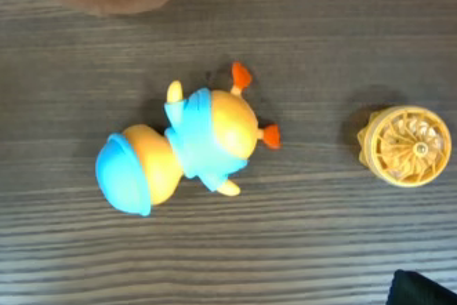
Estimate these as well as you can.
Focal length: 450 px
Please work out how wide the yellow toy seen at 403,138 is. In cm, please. About 5.3 cm
